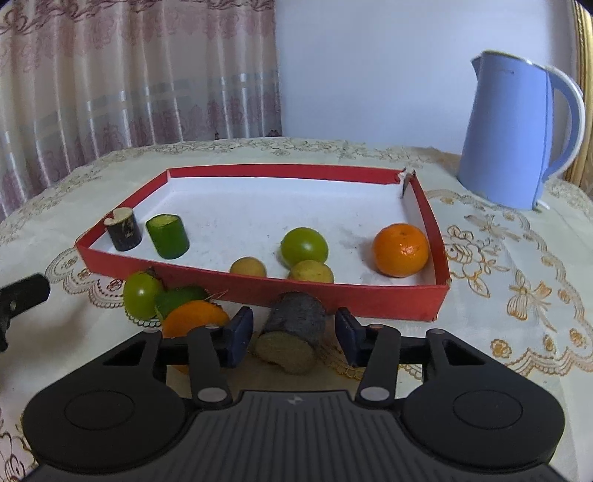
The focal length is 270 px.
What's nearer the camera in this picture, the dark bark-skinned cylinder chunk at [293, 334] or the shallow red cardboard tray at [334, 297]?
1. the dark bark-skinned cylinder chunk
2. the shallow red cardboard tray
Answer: 1
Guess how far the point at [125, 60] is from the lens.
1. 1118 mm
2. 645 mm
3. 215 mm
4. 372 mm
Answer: 2
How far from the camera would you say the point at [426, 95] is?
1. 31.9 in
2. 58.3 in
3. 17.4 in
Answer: 1
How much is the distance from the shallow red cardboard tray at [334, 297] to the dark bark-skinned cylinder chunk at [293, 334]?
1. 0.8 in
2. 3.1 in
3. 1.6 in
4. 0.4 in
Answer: 3
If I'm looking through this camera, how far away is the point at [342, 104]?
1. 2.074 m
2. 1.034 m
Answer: 2
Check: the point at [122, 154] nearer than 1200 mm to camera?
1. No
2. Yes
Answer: 2
